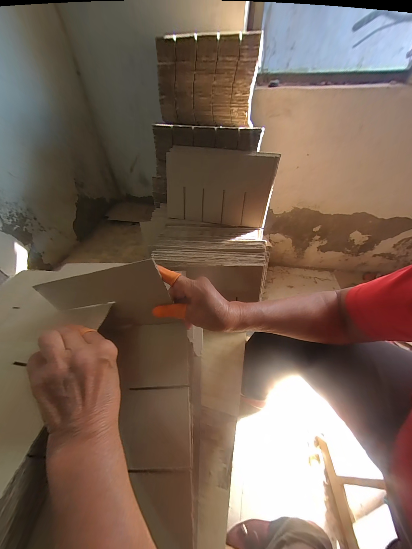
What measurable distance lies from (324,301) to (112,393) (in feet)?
1.068

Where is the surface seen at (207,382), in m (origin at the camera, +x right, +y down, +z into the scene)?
(0.003, 0.237, 0.400)

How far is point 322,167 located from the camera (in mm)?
748

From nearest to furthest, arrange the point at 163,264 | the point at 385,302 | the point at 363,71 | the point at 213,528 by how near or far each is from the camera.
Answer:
the point at 385,302 < the point at 213,528 < the point at 163,264 < the point at 363,71

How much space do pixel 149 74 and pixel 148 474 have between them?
1.026 meters

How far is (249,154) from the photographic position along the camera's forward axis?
1.458ft

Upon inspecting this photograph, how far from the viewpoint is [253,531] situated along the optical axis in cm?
42.8

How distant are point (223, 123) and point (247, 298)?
55.5 centimetres

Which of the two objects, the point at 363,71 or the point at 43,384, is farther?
the point at 363,71

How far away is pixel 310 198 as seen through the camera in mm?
833

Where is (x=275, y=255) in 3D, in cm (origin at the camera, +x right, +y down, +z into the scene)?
(41.0, -11.4, 108.4)

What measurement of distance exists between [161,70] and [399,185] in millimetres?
958

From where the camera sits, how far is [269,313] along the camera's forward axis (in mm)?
288

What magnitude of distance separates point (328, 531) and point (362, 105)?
4.060 ft

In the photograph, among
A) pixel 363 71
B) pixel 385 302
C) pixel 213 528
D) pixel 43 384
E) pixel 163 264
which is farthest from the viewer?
pixel 363 71

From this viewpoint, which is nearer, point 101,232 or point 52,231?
point 52,231

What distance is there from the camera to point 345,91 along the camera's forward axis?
1.954ft

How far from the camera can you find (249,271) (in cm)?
42.3

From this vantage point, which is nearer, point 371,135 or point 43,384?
point 43,384

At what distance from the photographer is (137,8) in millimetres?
438

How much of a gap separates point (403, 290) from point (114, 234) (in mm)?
908

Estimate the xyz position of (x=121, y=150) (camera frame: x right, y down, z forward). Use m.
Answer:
(-0.405, -0.590, 0.872)

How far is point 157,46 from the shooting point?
467 millimetres
